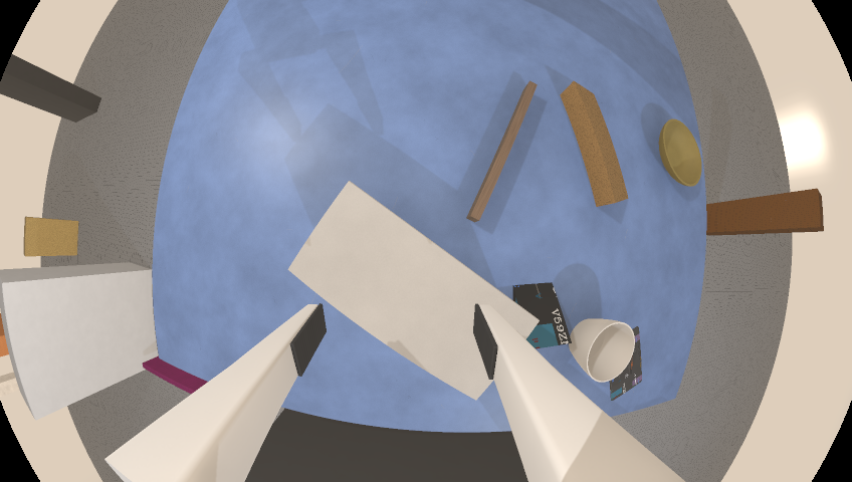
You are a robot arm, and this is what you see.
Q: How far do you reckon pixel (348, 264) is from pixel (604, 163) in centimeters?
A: 24.4 cm
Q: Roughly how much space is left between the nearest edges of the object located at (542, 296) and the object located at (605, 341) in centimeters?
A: 1.9 cm
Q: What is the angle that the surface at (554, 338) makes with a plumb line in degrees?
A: 47 degrees
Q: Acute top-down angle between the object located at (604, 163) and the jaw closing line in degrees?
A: 76 degrees
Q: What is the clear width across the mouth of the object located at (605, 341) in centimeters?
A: 5.8 cm
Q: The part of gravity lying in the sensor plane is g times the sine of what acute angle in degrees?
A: 2 degrees
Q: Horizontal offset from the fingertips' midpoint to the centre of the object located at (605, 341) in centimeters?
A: 20.0 cm
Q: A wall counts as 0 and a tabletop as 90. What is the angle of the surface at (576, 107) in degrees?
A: 0 degrees
